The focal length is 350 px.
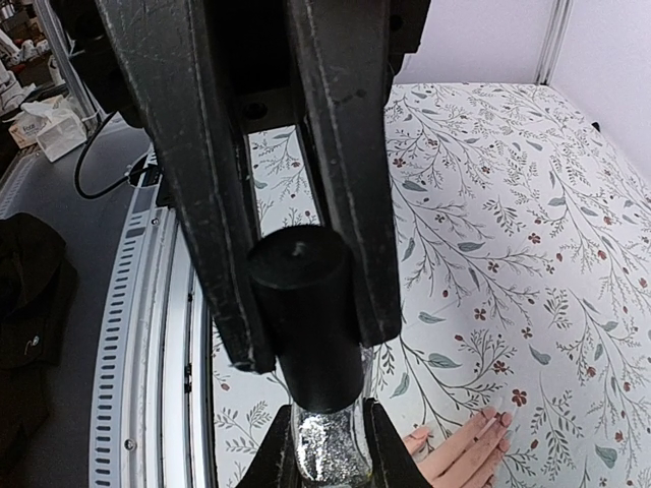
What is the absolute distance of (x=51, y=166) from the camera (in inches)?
21.15

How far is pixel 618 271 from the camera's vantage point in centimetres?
33.0

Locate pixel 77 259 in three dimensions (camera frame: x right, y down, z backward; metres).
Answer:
(-0.337, 0.024, -0.386)

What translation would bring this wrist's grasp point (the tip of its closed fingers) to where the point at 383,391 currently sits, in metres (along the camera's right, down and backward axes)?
(0.048, 0.078, -0.187)

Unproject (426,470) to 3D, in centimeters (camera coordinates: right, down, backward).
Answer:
(7.4, 16.9, -21.1)

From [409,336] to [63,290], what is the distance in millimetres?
405

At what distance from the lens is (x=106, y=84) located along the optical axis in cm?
7.7

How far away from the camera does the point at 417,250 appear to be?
0.371m

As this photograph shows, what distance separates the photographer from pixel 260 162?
18.78 inches

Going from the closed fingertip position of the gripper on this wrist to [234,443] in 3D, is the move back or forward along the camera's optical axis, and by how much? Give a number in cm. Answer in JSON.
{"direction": "forward", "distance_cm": 16.3}

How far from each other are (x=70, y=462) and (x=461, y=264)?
462mm

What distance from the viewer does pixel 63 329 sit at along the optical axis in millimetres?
322

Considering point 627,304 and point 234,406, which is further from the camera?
point 627,304

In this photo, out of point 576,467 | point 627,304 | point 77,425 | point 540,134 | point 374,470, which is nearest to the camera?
point 374,470

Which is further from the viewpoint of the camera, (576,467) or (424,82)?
(424,82)

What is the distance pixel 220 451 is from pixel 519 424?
0.868ft

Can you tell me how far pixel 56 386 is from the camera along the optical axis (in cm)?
27.8

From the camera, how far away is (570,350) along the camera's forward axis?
28.2 cm

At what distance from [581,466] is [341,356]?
335 mm

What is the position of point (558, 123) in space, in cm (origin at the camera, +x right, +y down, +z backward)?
(43.8, -22.4, -52.7)

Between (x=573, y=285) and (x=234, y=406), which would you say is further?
(x=573, y=285)

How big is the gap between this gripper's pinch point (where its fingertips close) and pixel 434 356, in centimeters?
23.2

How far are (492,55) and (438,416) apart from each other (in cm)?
71.9

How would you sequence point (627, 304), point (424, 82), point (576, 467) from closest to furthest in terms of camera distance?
point (576, 467) < point (627, 304) < point (424, 82)

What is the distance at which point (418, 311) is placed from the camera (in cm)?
32.6

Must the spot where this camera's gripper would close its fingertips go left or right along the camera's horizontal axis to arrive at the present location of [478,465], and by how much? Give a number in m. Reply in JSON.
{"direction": "right", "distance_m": 0.116}

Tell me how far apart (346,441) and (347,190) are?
0.173 ft
